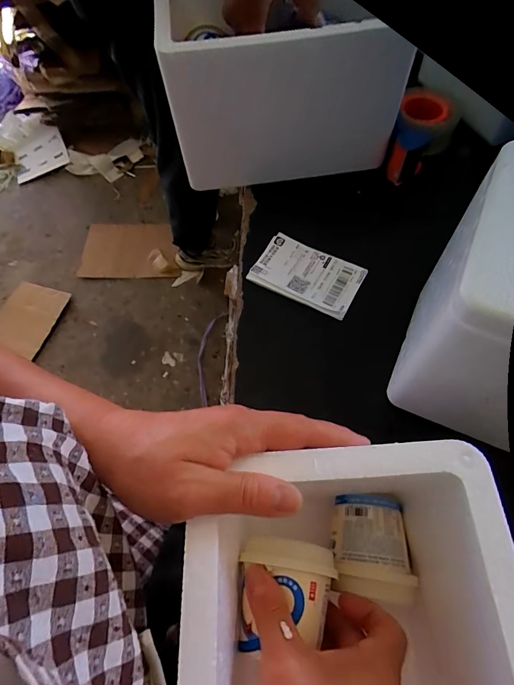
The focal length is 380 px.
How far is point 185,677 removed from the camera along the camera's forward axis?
177 millimetres

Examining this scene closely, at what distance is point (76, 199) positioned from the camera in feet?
5.651

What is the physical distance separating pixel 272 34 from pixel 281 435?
412 mm

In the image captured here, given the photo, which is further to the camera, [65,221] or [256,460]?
[65,221]

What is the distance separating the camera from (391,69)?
0.442 m

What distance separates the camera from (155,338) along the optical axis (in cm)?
137.6

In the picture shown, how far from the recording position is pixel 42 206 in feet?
5.674

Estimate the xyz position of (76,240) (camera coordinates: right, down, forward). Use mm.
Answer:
(-787, -443, 1659)

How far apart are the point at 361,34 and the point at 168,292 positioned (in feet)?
3.767

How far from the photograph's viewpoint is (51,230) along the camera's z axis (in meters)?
1.681

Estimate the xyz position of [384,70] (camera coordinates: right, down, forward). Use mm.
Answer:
(148, -316, 442)

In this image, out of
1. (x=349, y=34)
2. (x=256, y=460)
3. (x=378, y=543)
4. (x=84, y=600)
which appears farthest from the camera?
(x=349, y=34)

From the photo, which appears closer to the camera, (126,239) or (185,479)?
(185,479)

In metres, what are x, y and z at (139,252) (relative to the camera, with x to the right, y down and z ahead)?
(-0.465, -0.356, 1.509)

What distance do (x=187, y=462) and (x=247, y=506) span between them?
3.9cm

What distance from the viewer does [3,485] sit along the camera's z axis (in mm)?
141

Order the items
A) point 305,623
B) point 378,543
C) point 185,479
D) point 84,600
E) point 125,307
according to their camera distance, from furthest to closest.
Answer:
1. point 125,307
2. point 378,543
3. point 305,623
4. point 185,479
5. point 84,600

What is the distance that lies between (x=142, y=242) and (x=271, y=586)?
1465 millimetres

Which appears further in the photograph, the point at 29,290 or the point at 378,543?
the point at 29,290

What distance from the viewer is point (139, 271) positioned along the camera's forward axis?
1.520 m

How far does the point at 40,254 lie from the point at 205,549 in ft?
5.487

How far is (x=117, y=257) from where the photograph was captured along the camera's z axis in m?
1.562

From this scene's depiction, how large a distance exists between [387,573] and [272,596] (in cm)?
8.9
